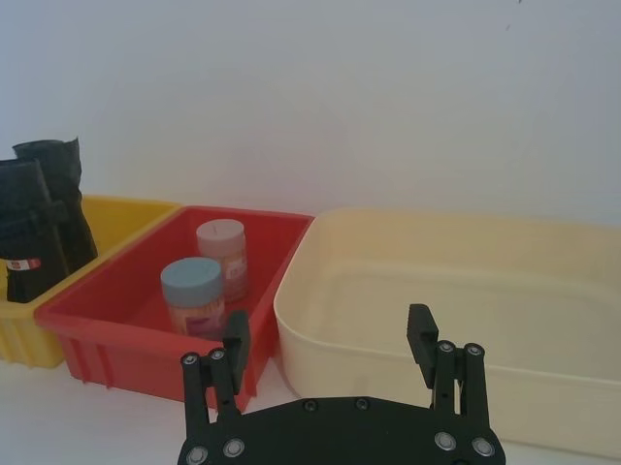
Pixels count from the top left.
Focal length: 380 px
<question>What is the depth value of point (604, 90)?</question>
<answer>39.6 centimetres</answer>
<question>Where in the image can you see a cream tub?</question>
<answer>(456, 292)</answer>
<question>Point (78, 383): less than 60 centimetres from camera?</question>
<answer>yes</answer>
